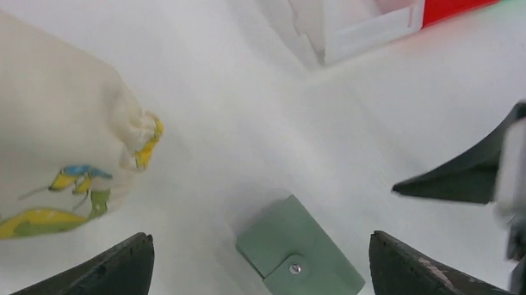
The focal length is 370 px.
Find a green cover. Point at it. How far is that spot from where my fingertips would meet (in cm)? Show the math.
Where the fingertips would meet: pixel (259, 237), depth ≈ 14.9 cm
Green cover: pixel (287, 241), depth ≈ 32.7 cm
Forward = object depth − fingertip depth = 32.7 − 14.9 = 17.8 cm
Right of the fingertips ≈ 2.2 cm
Down from the fingertips ≈ 2.5 cm
Total distance = √(forward² + right² + down²) = √(17.8² + 2.2² + 2.5²) = 18.1 cm
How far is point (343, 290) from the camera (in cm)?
32.4
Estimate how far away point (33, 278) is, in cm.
31.8
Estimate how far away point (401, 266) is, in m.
0.113
